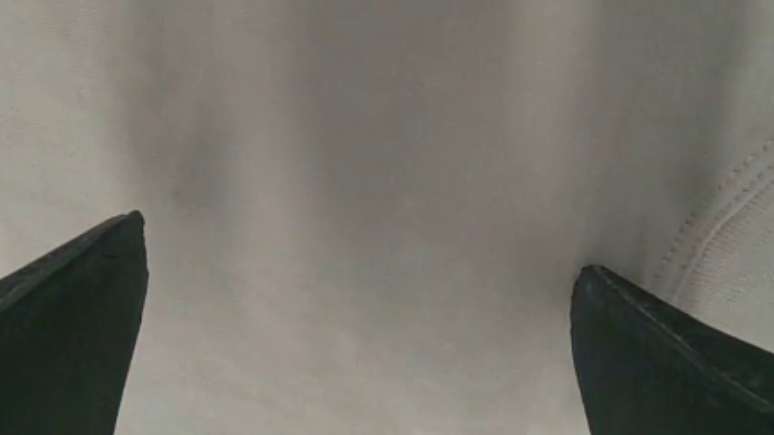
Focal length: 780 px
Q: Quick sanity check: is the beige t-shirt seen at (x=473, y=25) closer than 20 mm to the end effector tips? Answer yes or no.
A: No
